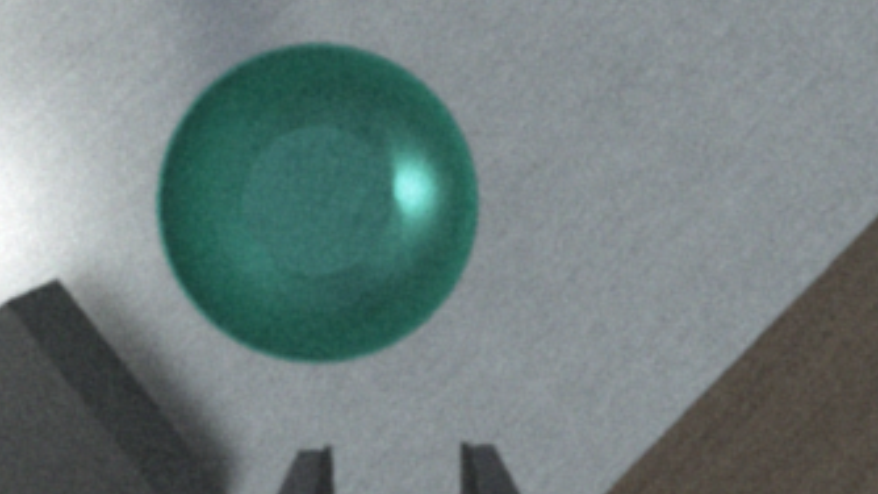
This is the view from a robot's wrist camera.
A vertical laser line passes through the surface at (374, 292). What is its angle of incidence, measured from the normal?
44 degrees.
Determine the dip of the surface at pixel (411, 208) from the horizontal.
38 degrees.
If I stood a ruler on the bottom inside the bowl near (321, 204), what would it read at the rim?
61 millimetres.
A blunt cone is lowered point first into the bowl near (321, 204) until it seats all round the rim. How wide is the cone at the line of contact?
170 millimetres.
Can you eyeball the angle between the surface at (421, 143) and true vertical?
40 degrees.
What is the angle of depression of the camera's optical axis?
79 degrees.
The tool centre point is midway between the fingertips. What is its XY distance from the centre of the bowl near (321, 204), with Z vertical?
37 millimetres.
